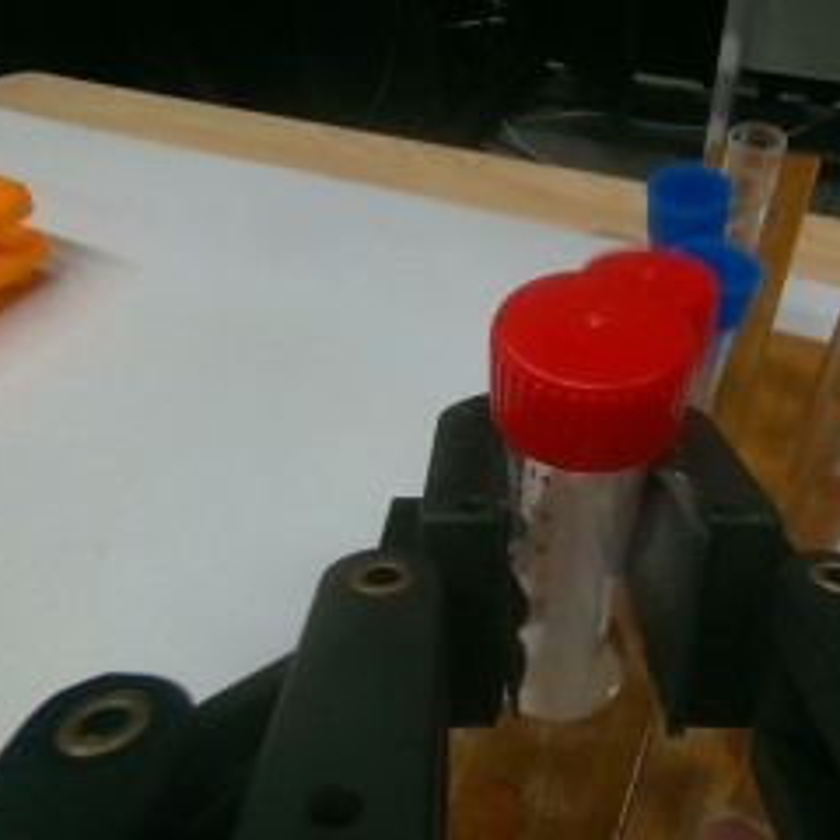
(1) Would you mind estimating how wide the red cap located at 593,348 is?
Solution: The red cap located at 593,348: about 2.0 cm.
